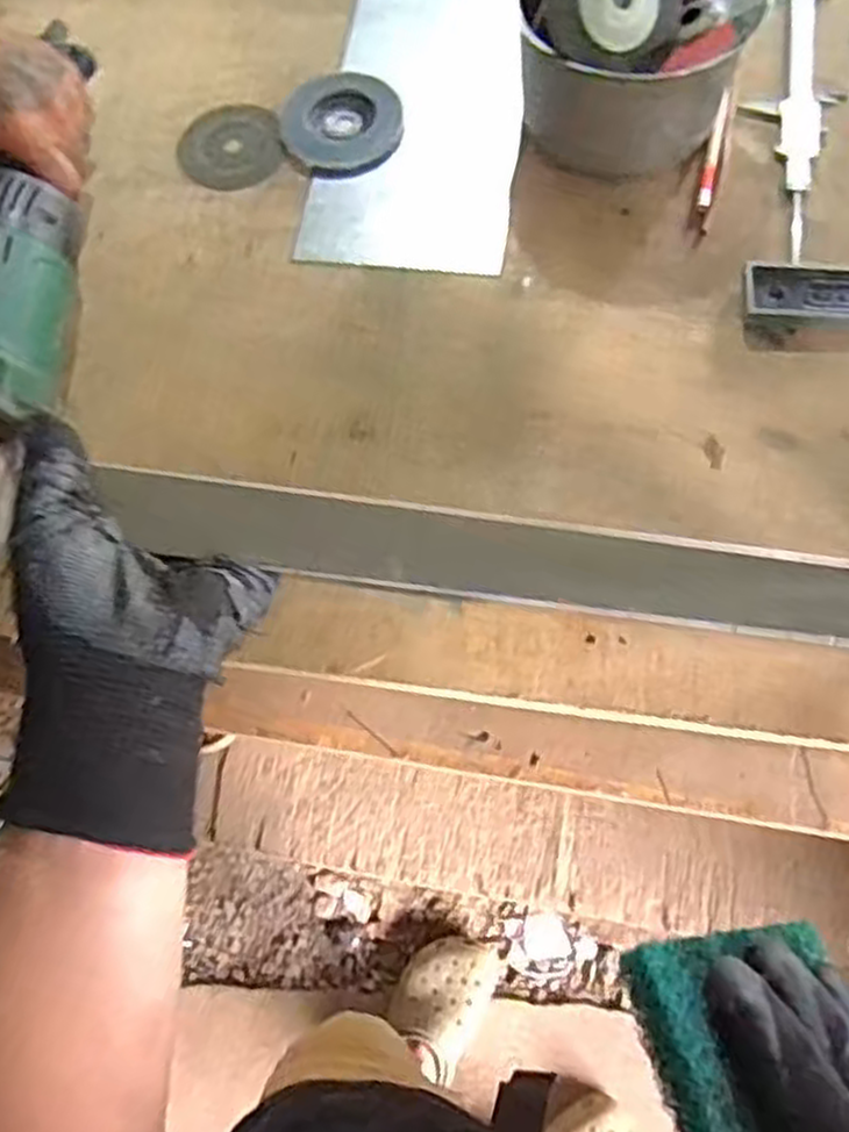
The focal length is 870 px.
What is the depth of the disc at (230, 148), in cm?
70.3
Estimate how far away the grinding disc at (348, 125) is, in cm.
69.2
